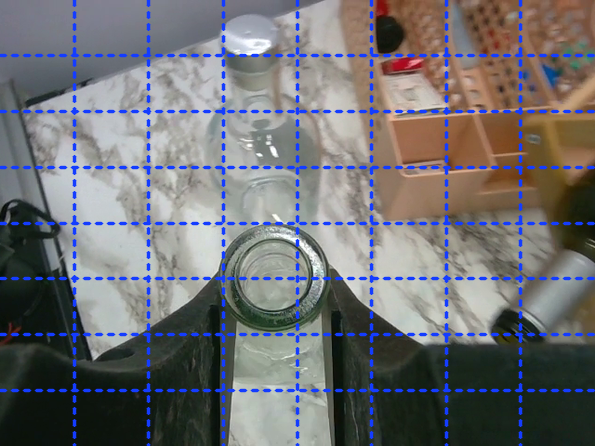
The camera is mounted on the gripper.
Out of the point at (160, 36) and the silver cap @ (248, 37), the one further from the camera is the point at (160, 36).
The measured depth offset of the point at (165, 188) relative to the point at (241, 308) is 327 mm.
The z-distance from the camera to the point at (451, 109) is 418 mm.
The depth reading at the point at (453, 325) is 380 mm.
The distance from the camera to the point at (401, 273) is 403 mm.
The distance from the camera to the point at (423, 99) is 407 mm.
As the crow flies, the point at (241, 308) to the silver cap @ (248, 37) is 158 mm.
